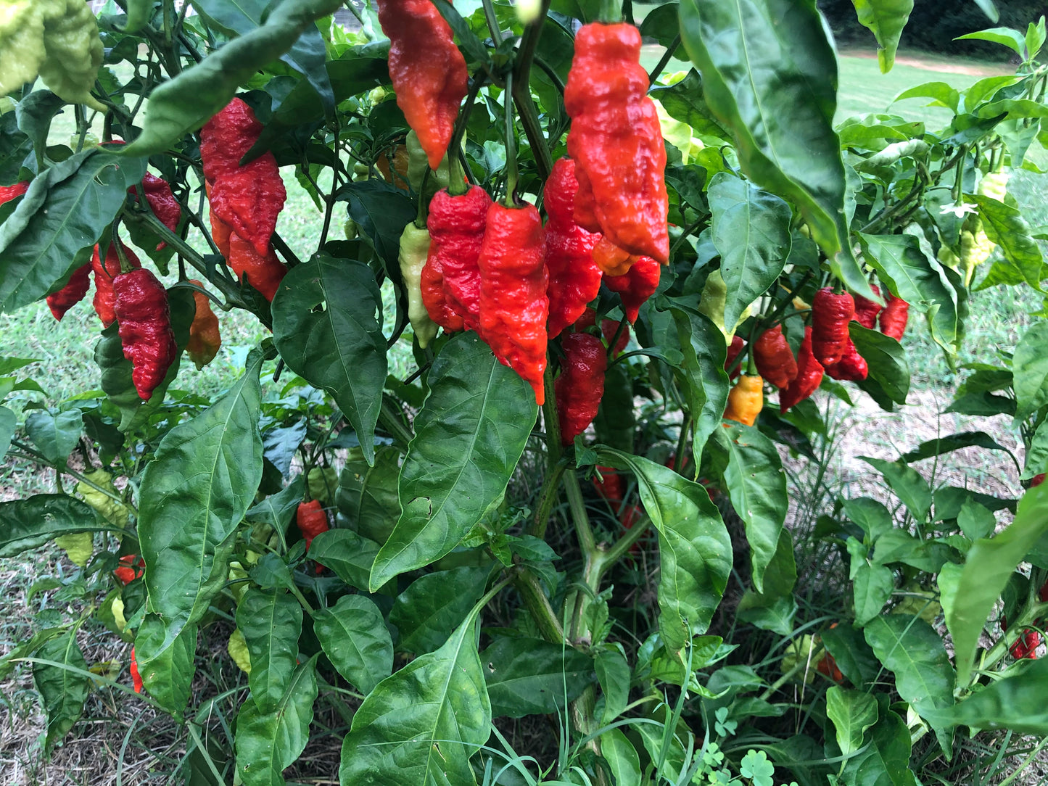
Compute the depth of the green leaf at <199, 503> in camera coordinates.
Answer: 328 millimetres.
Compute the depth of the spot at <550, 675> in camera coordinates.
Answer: 396 millimetres.
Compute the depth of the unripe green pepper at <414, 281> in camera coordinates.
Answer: 329 millimetres.
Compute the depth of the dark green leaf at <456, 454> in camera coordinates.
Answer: 319 millimetres.
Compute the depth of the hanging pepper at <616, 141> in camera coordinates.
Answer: 261 millimetres.
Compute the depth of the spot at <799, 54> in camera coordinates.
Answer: 224 millimetres.
